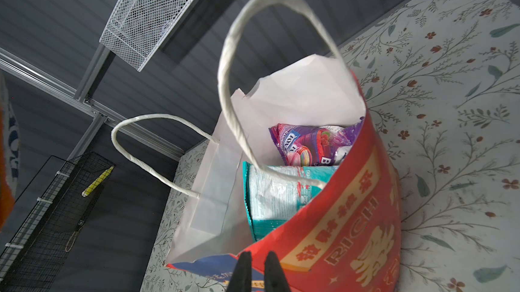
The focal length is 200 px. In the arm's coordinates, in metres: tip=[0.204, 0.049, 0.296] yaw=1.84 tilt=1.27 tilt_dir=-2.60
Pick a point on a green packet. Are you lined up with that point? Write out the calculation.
Green packet: pixel (275, 197)
Spot straight below the gripper: (335, 286)
Gap right in the picture ~ -0.049 m
Gap up in the picture ~ 0.081 m
Picture right, in the arm's axes = (cos(yaw), sin(yaw)) = (cos(1.84), sin(1.84)) = (-0.266, 0.964)
Picture up, in the arm's axes = (-sin(yaw), cos(yaw)) = (-0.964, -0.266)
Move = gap right * picture right + gap up * picture up = -0.049 * (-0.266, 0.964) + 0.081 * (-0.964, -0.266) = (-0.065, -0.069) m
Goal = tip + move = (0.204, 0.049) + (-0.065, -0.069) = (0.139, -0.020) m
Length of the move = sqrt((-0.065)**2 + (-0.069)**2) = 0.095 m
Lined up (within 0.02 m)? 0.095 >= 0.02, so no
